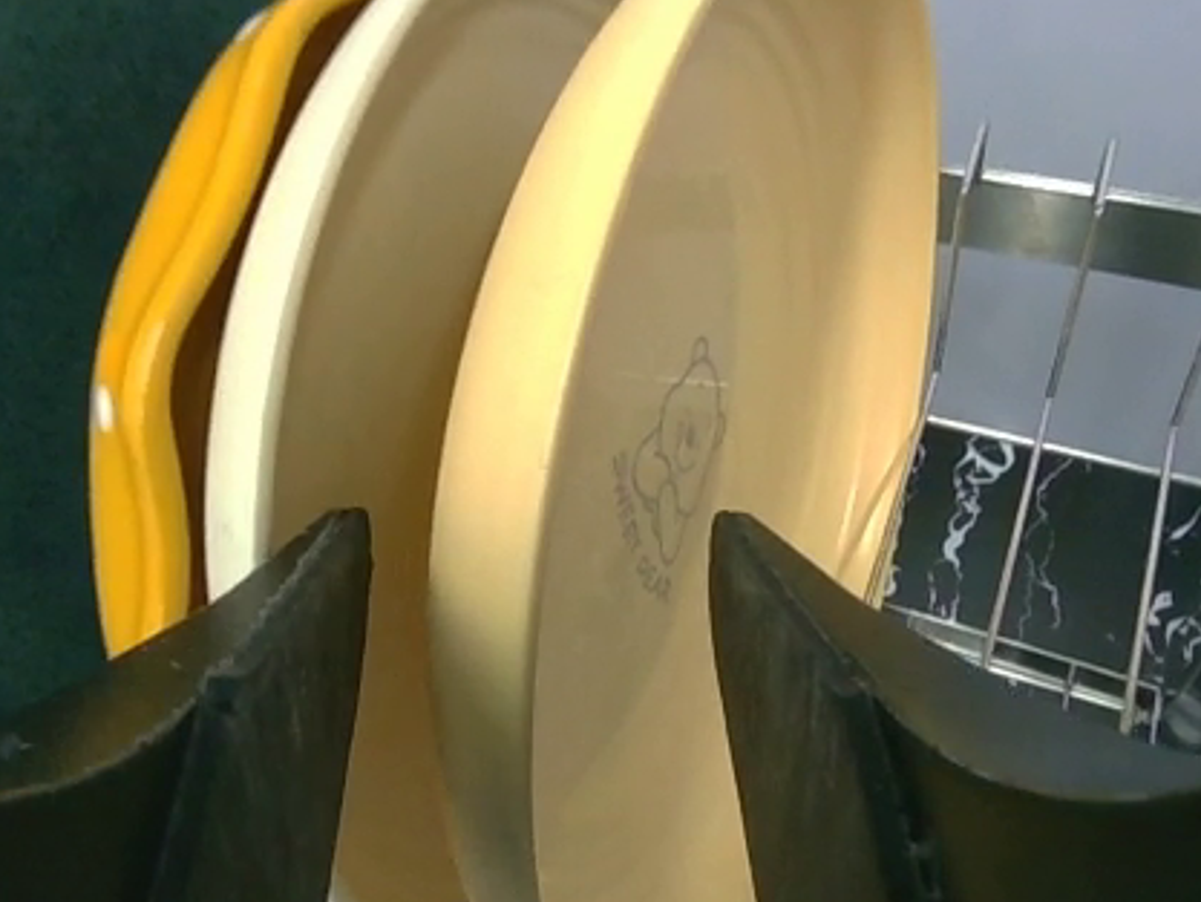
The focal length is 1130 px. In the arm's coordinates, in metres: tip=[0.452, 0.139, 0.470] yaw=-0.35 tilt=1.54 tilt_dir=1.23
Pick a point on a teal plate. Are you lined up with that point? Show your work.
Teal plate: at (15, 30)
Where the gripper would land if it went straight down: (536, 534)
Offset right in the picture ≈ -0.074 m
Offset up in the picture ≈ 0.073 m
Picture right, in the arm's axes = (cos(yaw), sin(yaw)) = (cos(-0.35), sin(-0.35)) = (0.939, -0.343)
Picture up, in the arm's axes = (-sin(yaw), cos(yaw)) = (0.343, 0.939)
Move = offset right * picture right + offset up * picture up = -0.074 * (0.939, -0.343) + 0.073 * (0.343, 0.939) = (-0.044, 0.094) m
New position = tip + move = (0.452, 0.139) + (-0.044, 0.094) = (0.408, 0.233) m
Distance to move = sqrt((-0.044)^2 + 0.094^2) = 0.104 m
Lined up (within 0.02 m)? 0.104 >= 0.02, so no
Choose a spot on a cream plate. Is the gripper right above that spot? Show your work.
Cream plate: at (381, 113)
Where the gripper would land if it went straight down: (536, 534)
Offset right in the picture ≈ -0.013 m
Offset up in the picture ≈ 0.041 m
Picture right, in the arm's axes = (cos(yaw), sin(yaw)) = (cos(-0.35), sin(-0.35)) = (0.939, -0.343)
Picture up, in the arm's axes = (-sin(yaw), cos(yaw)) = (0.343, 0.939)
Move = offset right * picture right + offset up * picture up = -0.013 * (0.939, -0.343) + 0.041 * (0.343, 0.939) = (0.002, 0.043) m
New position = tip + move = (0.452, 0.139) + (0.002, 0.043) = (0.454, 0.182) m
Distance to move = sqrt(0.002^2 + 0.043^2) = 0.043 m
Lined up (within 0.02 m)? 0.043 >= 0.02, so no
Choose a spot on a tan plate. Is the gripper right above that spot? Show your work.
Tan plate: at (701, 324)
Where the gripper would land if it went straight down: (536, 534)
Offset right in the picture ≈ 0.025 m
Offset up in the picture ≈ 0.059 m
Picture right, in the arm's axes = (cos(yaw), sin(yaw)) = (cos(-0.35), sin(-0.35)) = (0.939, -0.343)
Picture up, in the arm's axes = (-sin(yaw), cos(yaw)) = (0.343, 0.939)
Move = offset right * picture right + offset up * picture up = 0.025 * (0.939, -0.343) + 0.059 * (0.343, 0.939) = (0.044, 0.047) m
New position = tip + move = (0.452, 0.139) + (0.044, 0.047) = (0.496, 0.186) m
Distance to move = sqrt(0.044^2 + 0.047^2) = 0.064 m
Lined up (within 0.02 m)? 0.064 >= 0.02, so no
